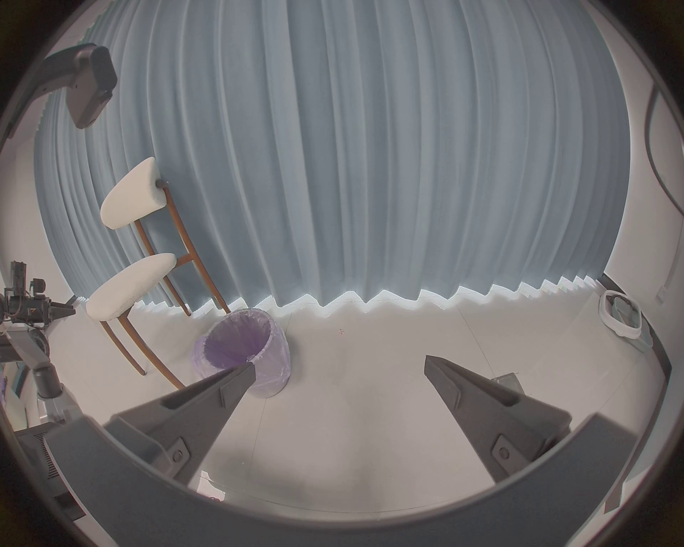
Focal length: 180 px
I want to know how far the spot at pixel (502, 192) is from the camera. The spot at pixel (502, 192) sits about 54.2cm away.
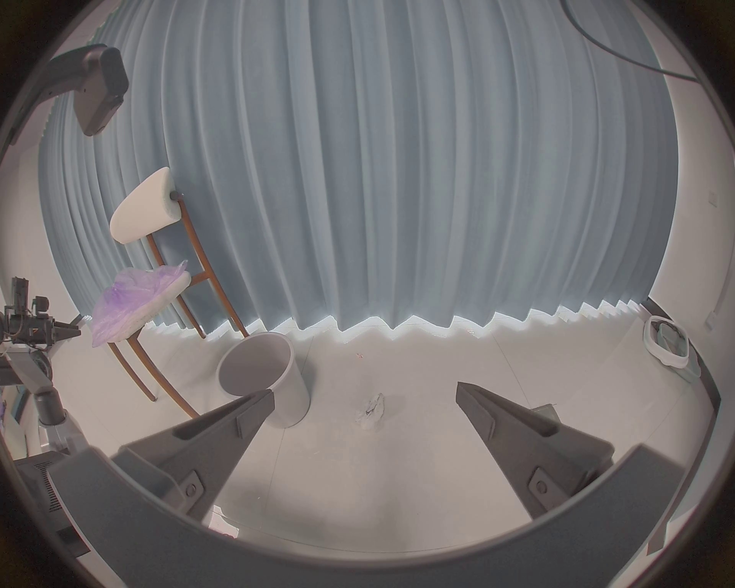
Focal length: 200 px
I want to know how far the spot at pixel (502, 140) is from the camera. The spot at pixel (502, 140) sits about 43.0cm away.
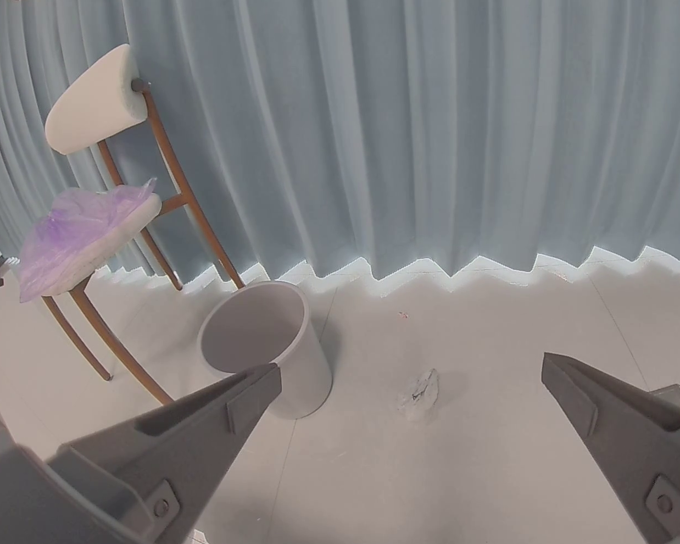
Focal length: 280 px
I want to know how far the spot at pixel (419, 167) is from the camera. The spot at pixel (419, 167) sits about 68.2cm away.
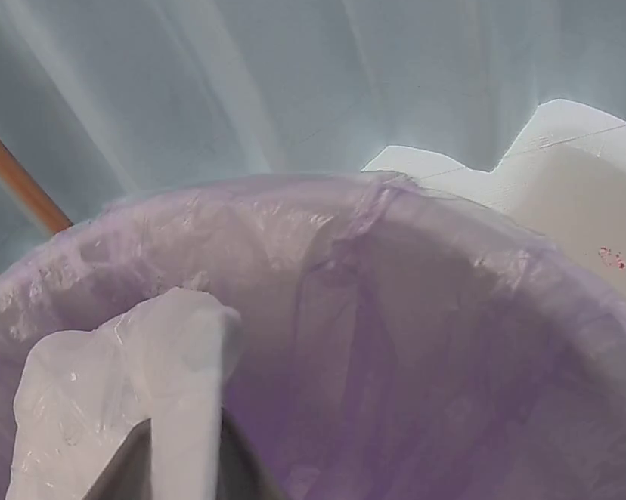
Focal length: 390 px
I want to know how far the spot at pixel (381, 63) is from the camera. The spot at pixel (381, 63) sits about 43.8cm away.
